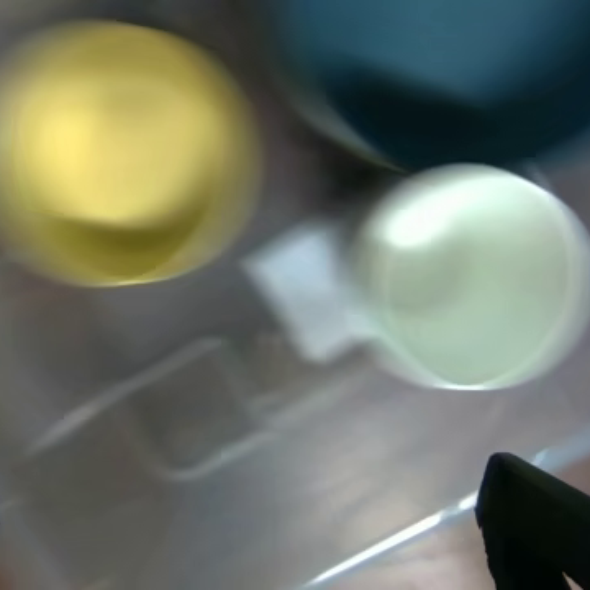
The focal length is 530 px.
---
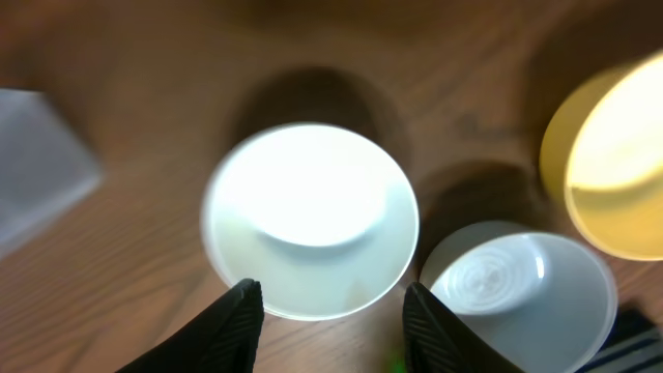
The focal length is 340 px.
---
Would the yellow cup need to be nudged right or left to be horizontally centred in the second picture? left
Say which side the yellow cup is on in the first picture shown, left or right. left
